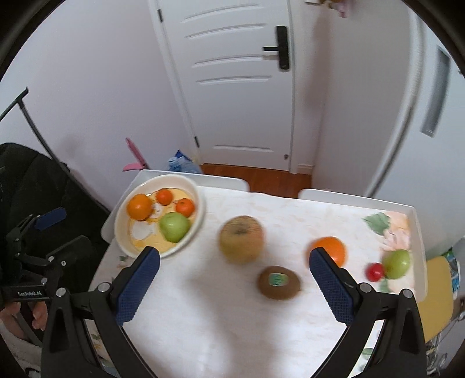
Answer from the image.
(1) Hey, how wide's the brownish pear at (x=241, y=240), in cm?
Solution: approximately 7 cm
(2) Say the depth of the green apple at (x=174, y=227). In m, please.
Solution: approximately 0.28 m
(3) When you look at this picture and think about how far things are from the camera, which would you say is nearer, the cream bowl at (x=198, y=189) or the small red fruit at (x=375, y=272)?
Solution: the small red fruit
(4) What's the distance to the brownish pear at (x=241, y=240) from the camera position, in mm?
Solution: approximately 235 mm
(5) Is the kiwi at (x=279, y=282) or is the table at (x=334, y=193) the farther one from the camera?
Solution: the table
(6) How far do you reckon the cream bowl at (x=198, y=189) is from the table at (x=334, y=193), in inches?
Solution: approximately 10 in
